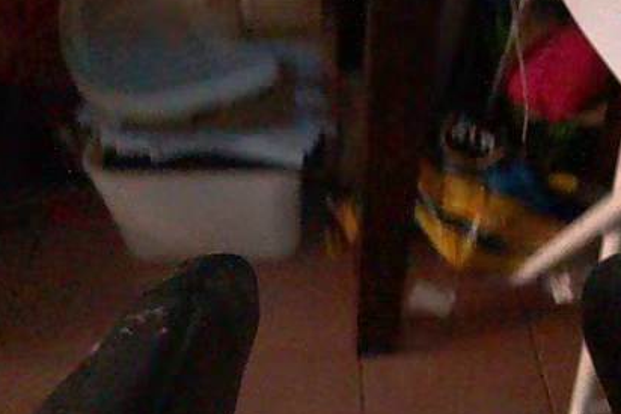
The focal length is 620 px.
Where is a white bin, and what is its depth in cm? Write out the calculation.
Position in the image: (171, 213)
Endpoints: (102, 198), (299, 227)
Size in the image = √((299 - 102)² + (227 - 198)²) = 199 px
Physical size ≈ 28.8 cm
Depth = focal length × physical size / size in the image = 620 × 28.8 / 199 = 89.7 cm
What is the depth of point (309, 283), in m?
0.947
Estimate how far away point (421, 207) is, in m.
0.912
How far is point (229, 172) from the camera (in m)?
0.858
